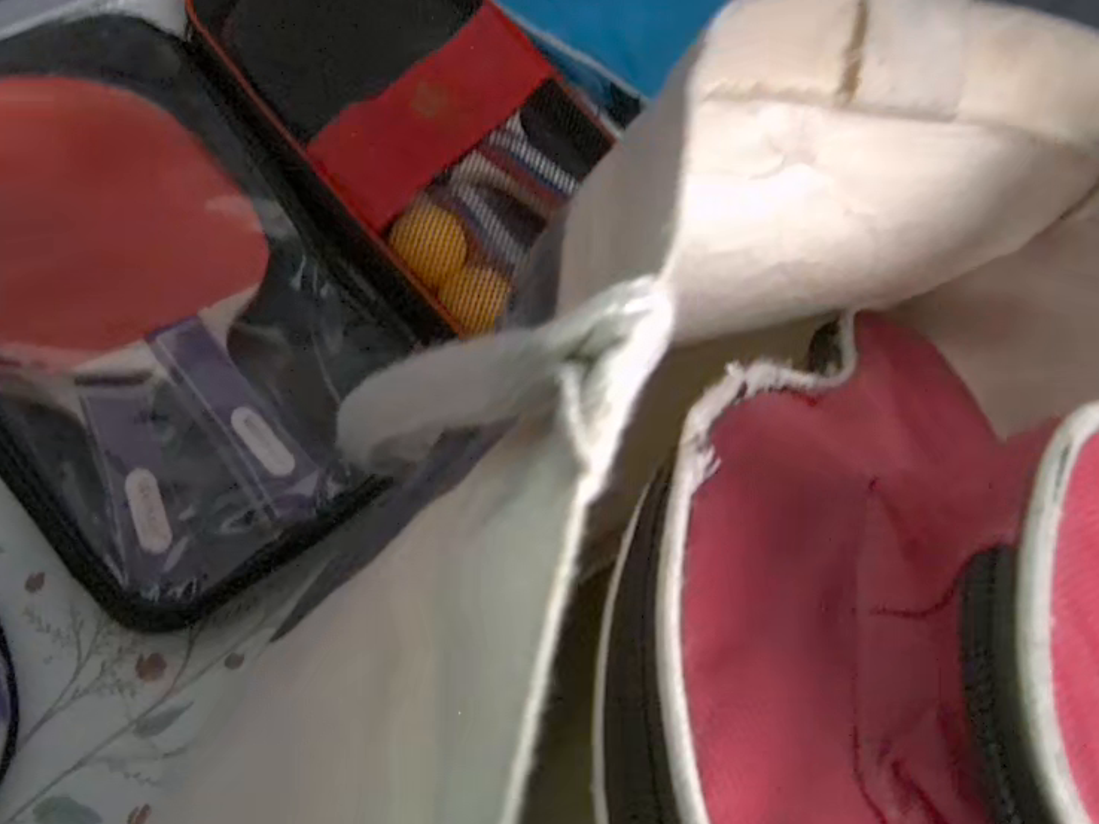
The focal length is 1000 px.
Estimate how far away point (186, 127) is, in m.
0.49
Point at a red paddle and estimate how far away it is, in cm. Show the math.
Location: (69, 224)
Edges: (4, 390), (253, 208)
Span in the image = sqrt((253 - 4)^2 + (390 - 208)^2) = 308 px
Physical span: about 13.3 cm
Depth = focal length * physical span / span in the image = 1000 * 13.3 / 308 = 43.2 cm
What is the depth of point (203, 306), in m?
0.45
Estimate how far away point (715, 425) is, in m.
0.19
